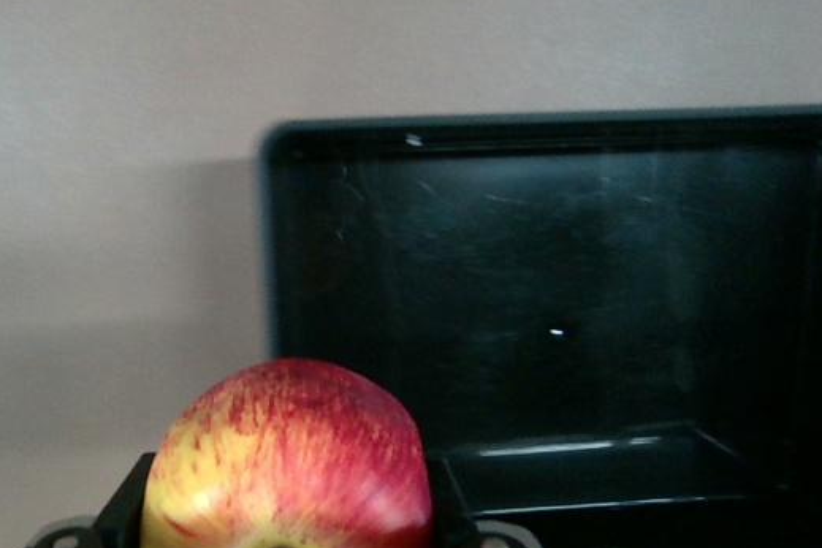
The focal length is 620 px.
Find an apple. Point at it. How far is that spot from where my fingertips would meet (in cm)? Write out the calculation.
Where the fingertips would meet: pixel (294, 505), depth ≈ 16.4 cm
Apple: pixel (287, 501), depth ≈ 12.5 cm
Forward = object depth - fingertip depth = 12.5 - 16.4 = -3.9 cm
Right of the fingertips ≈ 0.1 cm
Down from the fingertips ≈ -1.6 cm
Distance = sqrt(forward^2 + right^2 + down^2) = sqrt((-3.9)^2 + 0.1^2 + (-1.6)^2) = 4.2 cm
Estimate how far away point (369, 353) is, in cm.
34.9
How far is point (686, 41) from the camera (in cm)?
32.8
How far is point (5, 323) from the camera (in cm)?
33.9
